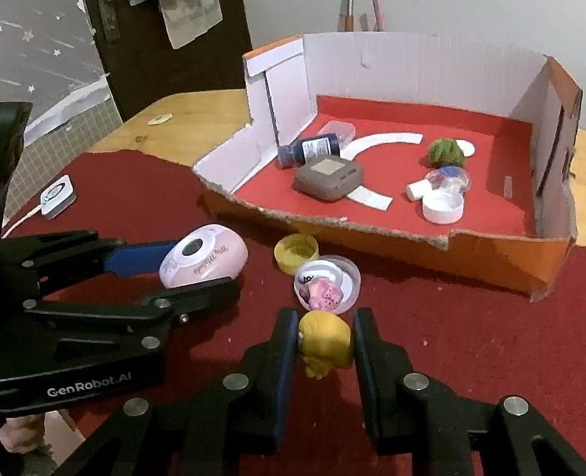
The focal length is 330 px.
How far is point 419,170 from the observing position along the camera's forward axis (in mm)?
283

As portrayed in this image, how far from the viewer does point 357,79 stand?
0.342 meters

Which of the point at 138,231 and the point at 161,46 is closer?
the point at 138,231

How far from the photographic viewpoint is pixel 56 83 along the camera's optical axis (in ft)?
2.538

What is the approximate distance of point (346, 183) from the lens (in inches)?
10.13

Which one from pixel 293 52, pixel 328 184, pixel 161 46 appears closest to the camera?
pixel 328 184

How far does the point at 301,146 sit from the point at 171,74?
46.97 inches

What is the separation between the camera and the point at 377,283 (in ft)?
0.677

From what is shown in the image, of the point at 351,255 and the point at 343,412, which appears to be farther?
the point at 351,255

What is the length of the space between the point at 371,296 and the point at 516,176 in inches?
7.33

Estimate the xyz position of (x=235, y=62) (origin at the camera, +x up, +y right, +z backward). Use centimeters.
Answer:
(87.0, -30.3, -147.4)

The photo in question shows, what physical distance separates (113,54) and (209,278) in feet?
3.964

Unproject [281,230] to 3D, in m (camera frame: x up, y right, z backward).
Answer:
(0.006, -0.009, -0.257)

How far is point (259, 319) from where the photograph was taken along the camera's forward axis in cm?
20.5

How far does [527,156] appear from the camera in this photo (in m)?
0.264

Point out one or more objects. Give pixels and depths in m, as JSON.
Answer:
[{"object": "small yellow figurine", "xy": [325, 339], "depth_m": 0.104}, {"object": "white puck", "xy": [57, 197], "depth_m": 0.379}, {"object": "yellow cap", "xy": [295, 251], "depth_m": 0.235}]

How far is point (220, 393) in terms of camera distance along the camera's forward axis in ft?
0.234

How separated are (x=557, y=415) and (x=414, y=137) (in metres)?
0.295
